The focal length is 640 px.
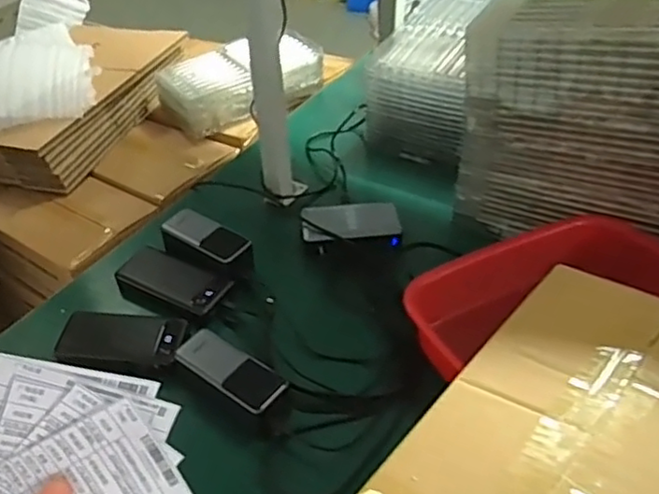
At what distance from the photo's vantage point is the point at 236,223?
3.169 ft

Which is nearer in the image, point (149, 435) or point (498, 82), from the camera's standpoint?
point (149, 435)

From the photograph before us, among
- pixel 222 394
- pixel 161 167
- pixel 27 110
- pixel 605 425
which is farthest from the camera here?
pixel 161 167

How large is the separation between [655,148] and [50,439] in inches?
28.88

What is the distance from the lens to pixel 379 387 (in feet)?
2.392

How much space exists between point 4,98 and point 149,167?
0.283 m

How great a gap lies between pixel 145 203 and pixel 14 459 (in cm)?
94.5

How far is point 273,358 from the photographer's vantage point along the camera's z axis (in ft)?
2.504

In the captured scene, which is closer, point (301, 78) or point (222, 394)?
point (222, 394)

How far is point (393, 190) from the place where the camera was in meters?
1.055

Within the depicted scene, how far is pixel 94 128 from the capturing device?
1.138m

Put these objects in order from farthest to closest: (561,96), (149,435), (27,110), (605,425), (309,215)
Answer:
(27,110)
(309,215)
(561,96)
(605,425)
(149,435)

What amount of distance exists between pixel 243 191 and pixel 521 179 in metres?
0.397

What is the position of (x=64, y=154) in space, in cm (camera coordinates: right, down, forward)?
(-46.4, -16.3, 106.6)

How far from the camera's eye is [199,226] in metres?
0.879

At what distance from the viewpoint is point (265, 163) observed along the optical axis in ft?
3.107

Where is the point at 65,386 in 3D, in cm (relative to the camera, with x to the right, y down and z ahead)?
(-10.7, 5.6, 24.4)

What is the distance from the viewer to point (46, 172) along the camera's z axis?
40.97 inches

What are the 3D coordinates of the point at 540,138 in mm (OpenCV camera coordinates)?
(241, -127, 832)

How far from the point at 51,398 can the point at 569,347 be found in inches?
14.31

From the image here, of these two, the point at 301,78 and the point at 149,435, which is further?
the point at 301,78

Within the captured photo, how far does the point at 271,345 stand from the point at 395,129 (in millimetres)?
479

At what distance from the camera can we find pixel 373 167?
3.619 feet
